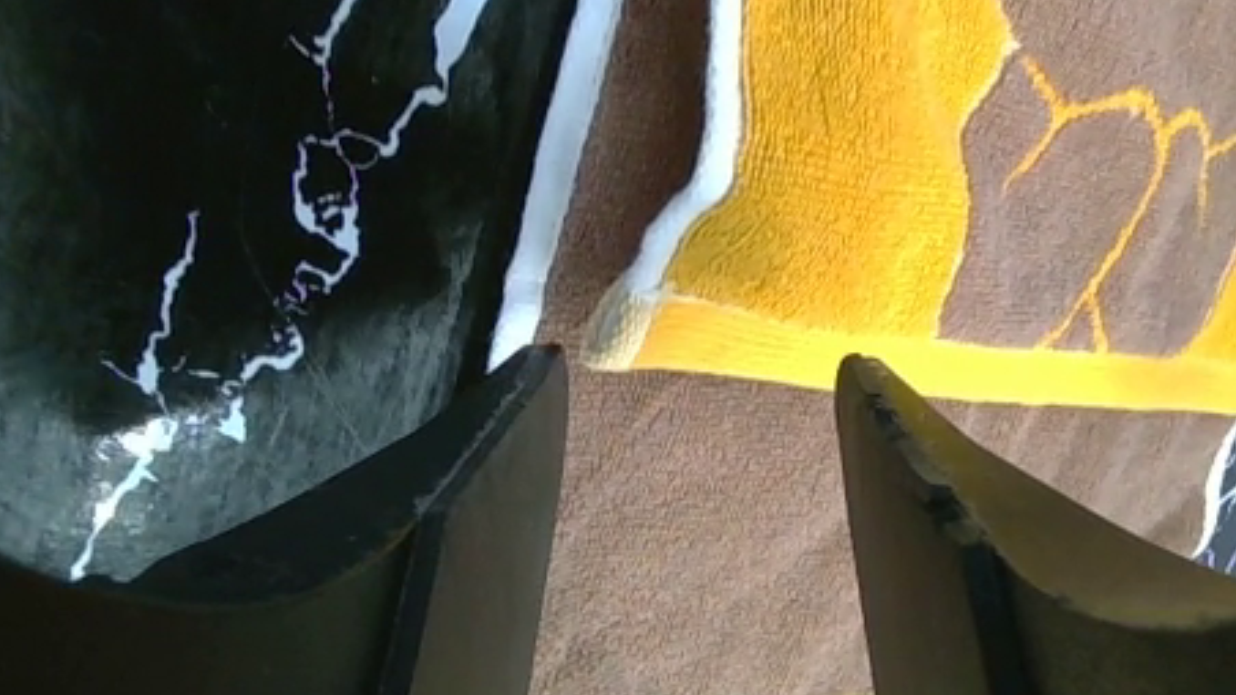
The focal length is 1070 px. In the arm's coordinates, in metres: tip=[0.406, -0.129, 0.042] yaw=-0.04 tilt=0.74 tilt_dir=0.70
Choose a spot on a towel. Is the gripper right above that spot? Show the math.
Towel: pixel (701, 619)
Spot straight below the gripper: (649, 346)
Gap right in the picture ≈ 0.019 m
Gap up in the picture ≈ -0.072 m
Picture right, in the arm's axes = (cos(yaw), sin(yaw)) = (cos(-0.04), sin(-0.04)) = (0.999, -0.040)
Picture up, in the arm's axes = (-sin(yaw), cos(yaw)) = (0.040, 0.999)
Move = gap right × picture right + gap up × picture up = 0.019 × (0.999, -0.040) + (-0.072) × (0.040, 0.999) = (0.016, -0.073) m
Goal = tip + move = (0.406, -0.129) + (0.016, -0.073) = (0.422, -0.202) m
Length of the move = √(0.016² + (-0.073)²) = 0.075 m
Lined up (within 0.02 m)? 0.075 ≥ 0.02, so no
